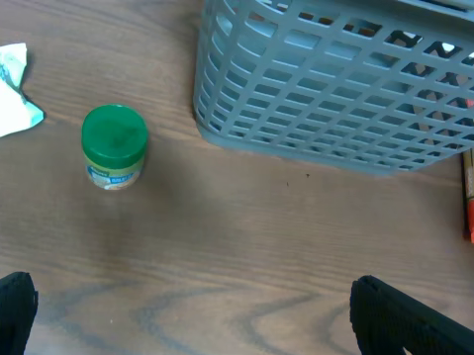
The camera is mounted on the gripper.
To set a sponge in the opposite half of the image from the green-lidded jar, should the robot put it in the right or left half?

right

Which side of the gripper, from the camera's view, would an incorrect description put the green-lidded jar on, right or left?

right

